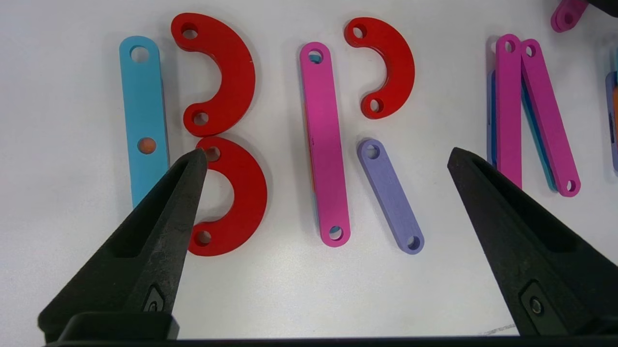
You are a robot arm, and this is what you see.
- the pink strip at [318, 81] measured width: 2 cm
